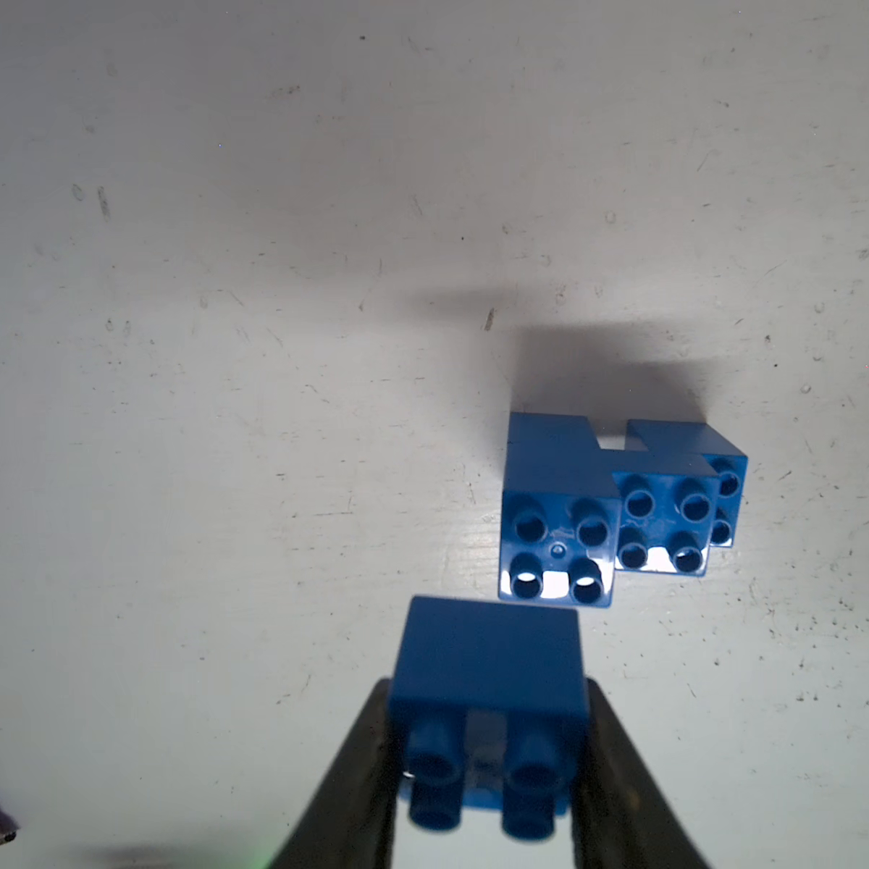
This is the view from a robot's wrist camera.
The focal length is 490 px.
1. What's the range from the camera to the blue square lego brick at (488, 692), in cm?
7.7 cm, roughly.
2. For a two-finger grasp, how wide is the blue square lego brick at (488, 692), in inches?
Looks like 1.2 in.
